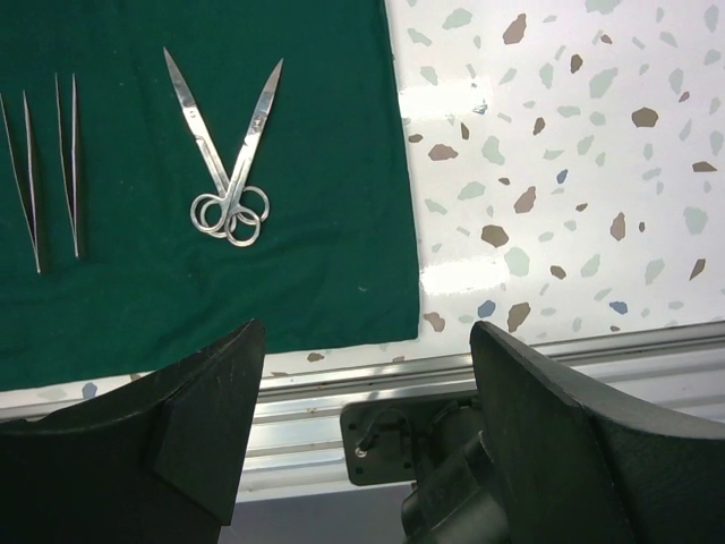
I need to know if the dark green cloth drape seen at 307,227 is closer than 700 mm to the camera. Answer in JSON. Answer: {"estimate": true}
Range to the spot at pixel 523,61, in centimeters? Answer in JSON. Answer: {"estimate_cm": 31.4}
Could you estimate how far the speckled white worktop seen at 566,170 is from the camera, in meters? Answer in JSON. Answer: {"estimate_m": 0.329}
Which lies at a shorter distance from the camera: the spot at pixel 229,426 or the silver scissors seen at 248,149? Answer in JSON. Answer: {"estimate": "spot at pixel 229,426"}
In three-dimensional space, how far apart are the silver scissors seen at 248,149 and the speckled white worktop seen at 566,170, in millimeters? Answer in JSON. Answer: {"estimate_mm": 235}
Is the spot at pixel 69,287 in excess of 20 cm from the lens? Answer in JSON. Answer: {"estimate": true}
